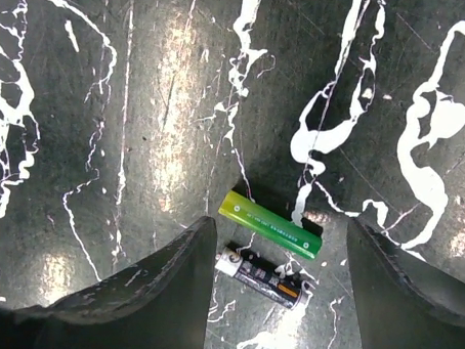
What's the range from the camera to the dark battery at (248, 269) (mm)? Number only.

168

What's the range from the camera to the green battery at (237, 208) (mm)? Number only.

157

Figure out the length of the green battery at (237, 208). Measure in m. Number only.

0.042

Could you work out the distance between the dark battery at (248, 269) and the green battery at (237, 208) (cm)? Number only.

2.9

